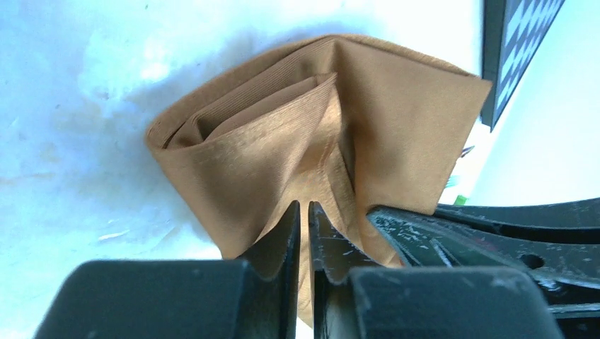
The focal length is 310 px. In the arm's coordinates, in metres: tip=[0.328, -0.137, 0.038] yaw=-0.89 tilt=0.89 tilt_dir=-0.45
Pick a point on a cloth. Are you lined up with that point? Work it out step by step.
Cloth: pixel (332, 123)
Where the gripper would land if lowered vertically: (285, 198)
Error right in the image: about 0.024 m
Error up in the image: about 0.036 m
Image right, in the arm's axes = (cos(yaw), sin(yaw)) = (cos(-0.89), sin(-0.89)) = (0.629, -0.777)
Image up, in the arm's axes = (-sin(yaw), cos(yaw)) = (0.777, 0.629)
Move = error right * image right + error up * image up = 0.024 * (0.629, -0.777) + 0.036 * (0.777, 0.629) = (0.043, 0.004) m
Target = tip + move = (0.328, -0.137) + (0.043, 0.004) = (0.371, -0.133) m
Length of the move = sqrt(0.043^2 + 0.004^2) = 0.043 m
Lined up (within 0.02 m)? 0.043 >= 0.02, so no
